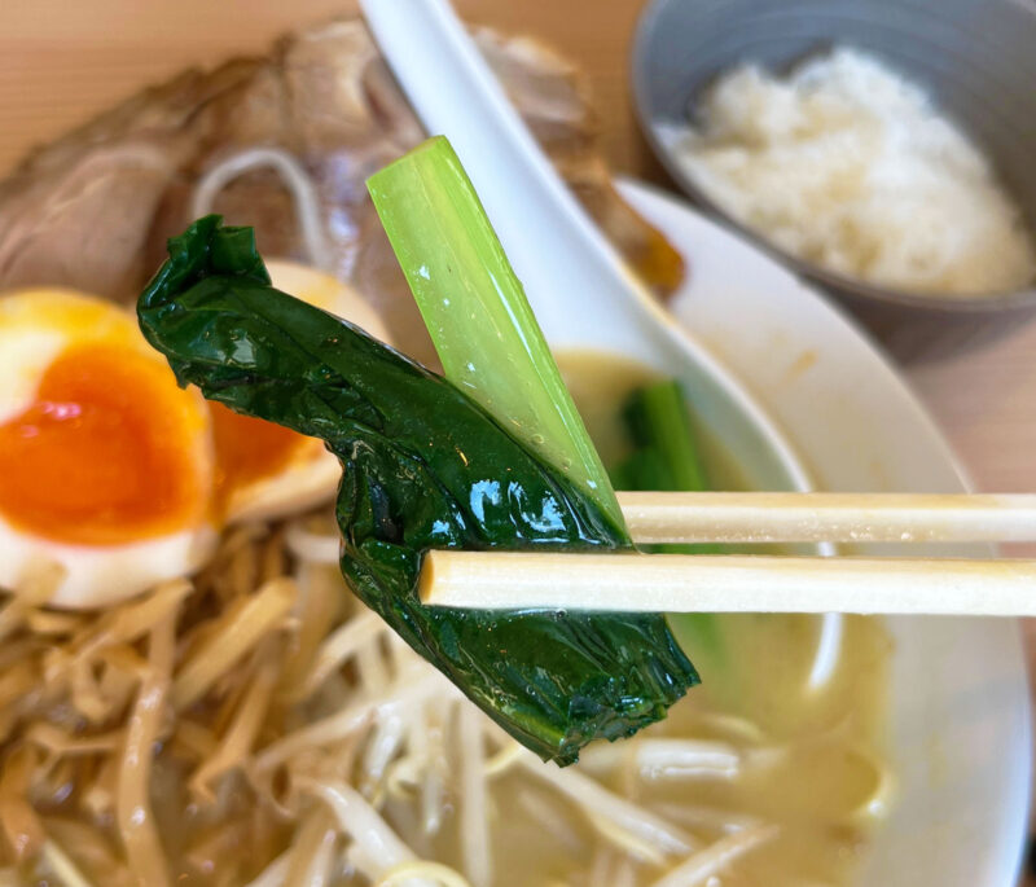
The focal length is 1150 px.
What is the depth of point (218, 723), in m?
0.176
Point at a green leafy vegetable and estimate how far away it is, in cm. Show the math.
Position in the image: (417, 496)
Opposite edges: (172, 240), (642, 725)
Span in pixels = sqrt((642 - 172)^2 + (725 - 240)^2) = 675 px
Physical span ≈ 7.0 cm
Depth = focal length * physical span / span in pixels = 1150 * 7.0 / 675 = 11.9 cm
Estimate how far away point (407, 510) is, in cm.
11.9
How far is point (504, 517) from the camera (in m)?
0.118
